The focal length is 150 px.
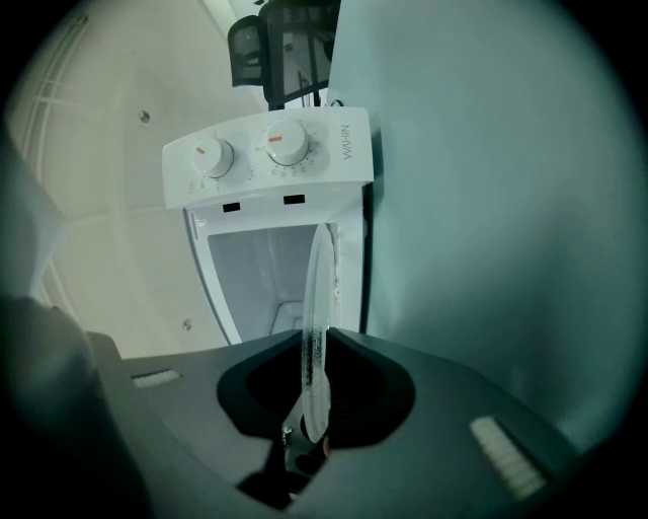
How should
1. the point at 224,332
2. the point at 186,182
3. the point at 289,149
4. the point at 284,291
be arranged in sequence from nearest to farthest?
1. the point at 289,149
2. the point at 186,182
3. the point at 224,332
4. the point at 284,291

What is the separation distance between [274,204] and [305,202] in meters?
0.034

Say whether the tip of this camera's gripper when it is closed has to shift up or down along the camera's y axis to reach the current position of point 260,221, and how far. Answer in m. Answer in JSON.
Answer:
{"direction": "up", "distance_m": 0.093}

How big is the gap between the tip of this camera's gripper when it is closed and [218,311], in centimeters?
19.9

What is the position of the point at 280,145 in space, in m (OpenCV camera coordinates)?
(-0.032, -0.087, 0.104)

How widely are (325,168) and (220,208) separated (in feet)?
0.439

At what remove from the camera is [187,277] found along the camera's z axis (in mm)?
2550

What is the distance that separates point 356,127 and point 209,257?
237 mm

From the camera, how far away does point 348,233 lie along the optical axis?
17.3 cm

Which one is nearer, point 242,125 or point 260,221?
point 242,125

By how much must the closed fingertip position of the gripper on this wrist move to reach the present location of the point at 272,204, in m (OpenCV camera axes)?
(-0.047, -0.110, 0.054)

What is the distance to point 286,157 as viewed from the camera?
110 mm

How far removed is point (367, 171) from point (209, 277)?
0.245 meters

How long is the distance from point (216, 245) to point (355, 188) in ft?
0.670

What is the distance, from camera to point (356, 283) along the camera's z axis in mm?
199

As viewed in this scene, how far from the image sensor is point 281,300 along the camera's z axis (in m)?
0.500

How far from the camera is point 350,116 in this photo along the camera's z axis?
0.370 ft

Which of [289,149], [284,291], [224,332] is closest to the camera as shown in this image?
[289,149]

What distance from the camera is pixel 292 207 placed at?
0.530 ft

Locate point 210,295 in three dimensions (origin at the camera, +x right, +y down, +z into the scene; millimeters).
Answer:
(-175, 62, 206)

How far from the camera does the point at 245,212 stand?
6.48 inches

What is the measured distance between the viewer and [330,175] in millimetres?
130

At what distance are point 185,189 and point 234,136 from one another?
81 mm

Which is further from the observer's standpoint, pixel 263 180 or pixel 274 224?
pixel 274 224

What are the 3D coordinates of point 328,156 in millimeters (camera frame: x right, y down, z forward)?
(6, -89, 124)

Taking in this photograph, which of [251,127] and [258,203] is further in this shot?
[258,203]
